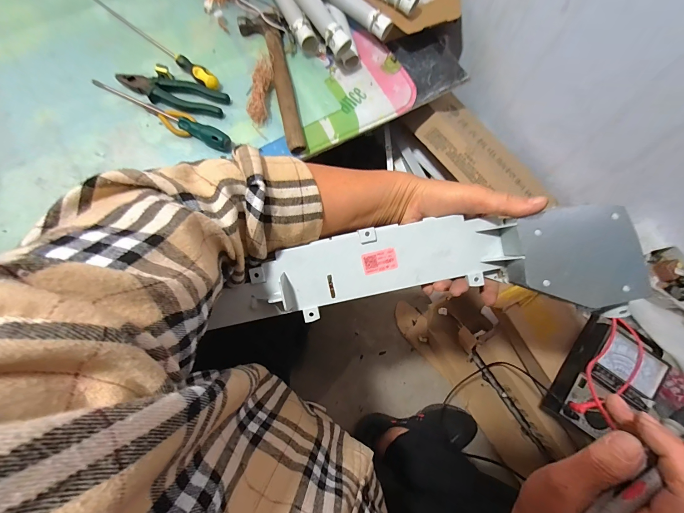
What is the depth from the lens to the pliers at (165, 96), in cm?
52.9
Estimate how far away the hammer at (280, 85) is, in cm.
54.3
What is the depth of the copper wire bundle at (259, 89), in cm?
53.4
